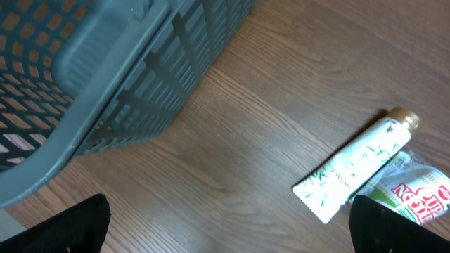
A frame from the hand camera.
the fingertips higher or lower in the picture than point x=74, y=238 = higher
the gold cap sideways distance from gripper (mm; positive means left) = -276
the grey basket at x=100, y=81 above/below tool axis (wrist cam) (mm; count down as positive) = -36
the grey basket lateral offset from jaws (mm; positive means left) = 76
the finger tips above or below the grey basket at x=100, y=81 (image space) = below
